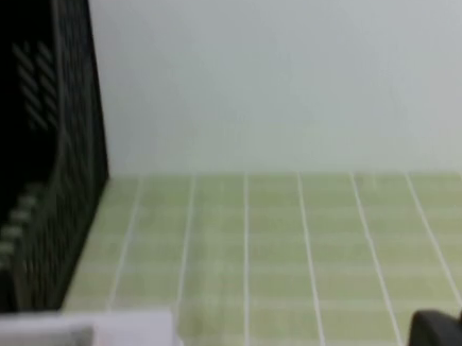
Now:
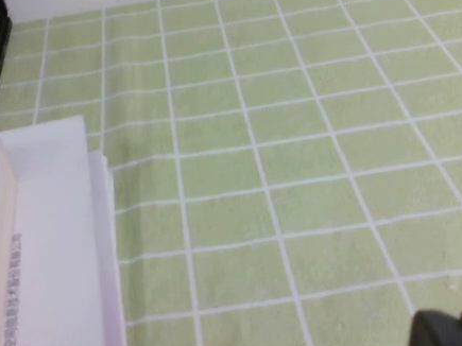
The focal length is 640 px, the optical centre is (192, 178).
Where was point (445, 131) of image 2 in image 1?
out of view
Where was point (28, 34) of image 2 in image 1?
[121, 189]
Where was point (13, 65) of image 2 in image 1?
[105, 219]
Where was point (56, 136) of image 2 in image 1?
[144, 326]
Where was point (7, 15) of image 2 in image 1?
[108, 170]
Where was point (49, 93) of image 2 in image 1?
[134, 255]
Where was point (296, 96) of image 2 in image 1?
[369, 302]
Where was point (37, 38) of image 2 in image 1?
[130, 195]
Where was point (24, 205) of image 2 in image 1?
out of view
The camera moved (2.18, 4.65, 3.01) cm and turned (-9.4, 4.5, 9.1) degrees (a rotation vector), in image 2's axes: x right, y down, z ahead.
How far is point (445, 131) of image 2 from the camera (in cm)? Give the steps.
Same point in image 1: out of view, so can't triangulate
Depth ≈ 36.8 cm
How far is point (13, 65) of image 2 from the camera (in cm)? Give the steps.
Same point in image 1: (105, 219)
Lens distortion: small
Without the rotation = (105, 219) rotated by (9.4, -4.5, -9.1) degrees = (52, 131)
Parallax in y = 131 − 65 = 66 px
Pixels from centre = 131 − 178 = -47 px
Depth = (focal length × move down − pixels from centre × move ahead) / parallax = (640 × 4.65 − (-47) × 3.01) / 66 = (2976 − (-141.47)) / 66 = 3117.47 / 66 = 47.2 cm
